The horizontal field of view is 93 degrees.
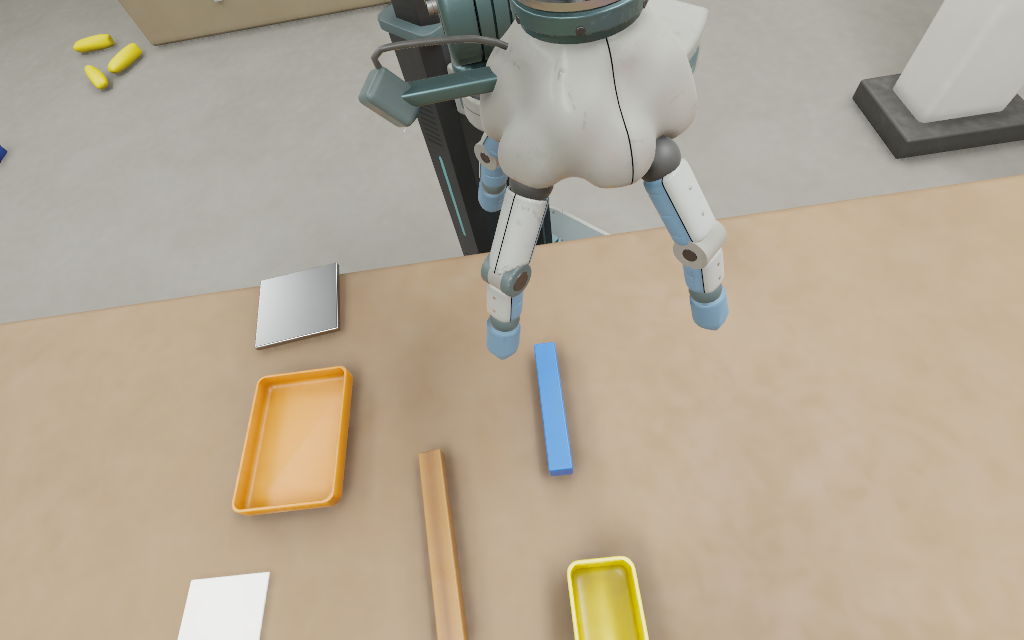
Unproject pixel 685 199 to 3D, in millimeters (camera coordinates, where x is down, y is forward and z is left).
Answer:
(-61, 246, -87)

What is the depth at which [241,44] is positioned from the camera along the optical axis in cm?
260.4

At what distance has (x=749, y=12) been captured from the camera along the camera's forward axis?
2.175 meters

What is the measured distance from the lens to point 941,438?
0.430 meters

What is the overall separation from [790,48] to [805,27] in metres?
0.166

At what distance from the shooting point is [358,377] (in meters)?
0.535

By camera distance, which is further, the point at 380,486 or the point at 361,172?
the point at 361,172

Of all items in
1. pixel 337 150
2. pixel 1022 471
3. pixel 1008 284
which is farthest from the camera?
pixel 337 150

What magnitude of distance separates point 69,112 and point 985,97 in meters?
3.857

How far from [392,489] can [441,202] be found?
1477mm

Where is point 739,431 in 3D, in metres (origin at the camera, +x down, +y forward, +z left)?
(0.104, 0.454, -0.211)

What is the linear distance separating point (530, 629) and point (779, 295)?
407 millimetres

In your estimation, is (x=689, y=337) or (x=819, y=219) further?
(x=819, y=219)

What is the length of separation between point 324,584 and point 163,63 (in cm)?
318.5

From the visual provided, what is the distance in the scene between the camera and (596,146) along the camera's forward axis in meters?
0.216

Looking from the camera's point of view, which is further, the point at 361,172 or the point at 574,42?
the point at 361,172

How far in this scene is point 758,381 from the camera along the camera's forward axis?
476mm

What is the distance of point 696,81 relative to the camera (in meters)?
1.980

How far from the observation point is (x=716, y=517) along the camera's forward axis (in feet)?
1.378

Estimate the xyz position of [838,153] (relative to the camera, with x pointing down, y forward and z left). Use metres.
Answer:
(-0.575, 1.689, -1.128)

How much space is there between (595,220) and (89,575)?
1.508 meters

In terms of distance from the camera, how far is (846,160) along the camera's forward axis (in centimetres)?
166.9

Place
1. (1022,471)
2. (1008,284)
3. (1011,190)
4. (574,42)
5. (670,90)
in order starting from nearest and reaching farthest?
(574,42)
(670,90)
(1022,471)
(1008,284)
(1011,190)
